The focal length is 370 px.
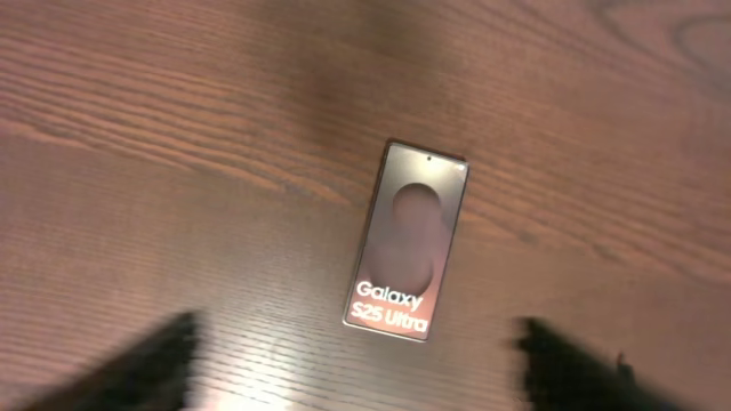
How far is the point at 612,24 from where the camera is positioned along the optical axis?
0.375 m

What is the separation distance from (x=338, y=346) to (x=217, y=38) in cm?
28.9

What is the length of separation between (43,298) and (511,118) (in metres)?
0.432

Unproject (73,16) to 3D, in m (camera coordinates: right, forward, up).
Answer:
(-0.245, 0.305, 0.158)

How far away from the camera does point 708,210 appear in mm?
381

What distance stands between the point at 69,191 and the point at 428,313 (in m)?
0.317

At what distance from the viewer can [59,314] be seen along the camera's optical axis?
29.5 cm

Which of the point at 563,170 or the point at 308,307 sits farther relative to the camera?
the point at 563,170

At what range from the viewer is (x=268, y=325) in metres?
0.317

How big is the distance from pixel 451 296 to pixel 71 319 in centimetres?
32.0

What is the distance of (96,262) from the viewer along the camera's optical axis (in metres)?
0.300

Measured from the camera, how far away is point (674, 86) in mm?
382

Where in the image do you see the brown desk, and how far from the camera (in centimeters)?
(137, 137), 30.9 centimeters

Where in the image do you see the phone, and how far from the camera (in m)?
(406, 240), 0.328 m

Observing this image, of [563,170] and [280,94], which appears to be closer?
[280,94]

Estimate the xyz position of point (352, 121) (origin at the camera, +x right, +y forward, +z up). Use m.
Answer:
(-0.014, 0.334, 0.076)

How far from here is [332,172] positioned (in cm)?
33.0

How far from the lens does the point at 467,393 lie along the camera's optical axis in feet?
1.112
